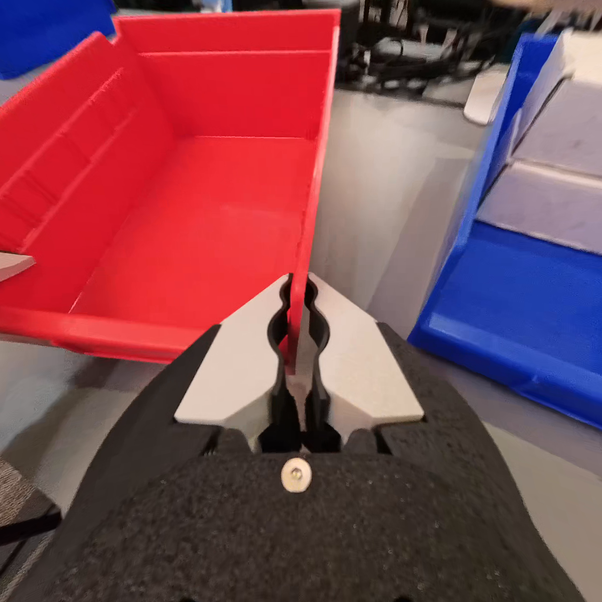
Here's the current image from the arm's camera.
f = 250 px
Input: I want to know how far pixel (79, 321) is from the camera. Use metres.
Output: About 0.139 m.
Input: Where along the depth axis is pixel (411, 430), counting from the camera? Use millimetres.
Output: About 61 mm.
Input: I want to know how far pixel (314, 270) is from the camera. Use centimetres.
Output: About 23.7 cm.
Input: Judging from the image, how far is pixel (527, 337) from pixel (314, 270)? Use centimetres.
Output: About 17.7 cm.
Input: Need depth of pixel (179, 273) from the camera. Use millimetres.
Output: About 223 mm.
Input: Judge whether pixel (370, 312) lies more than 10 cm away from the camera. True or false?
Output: True.
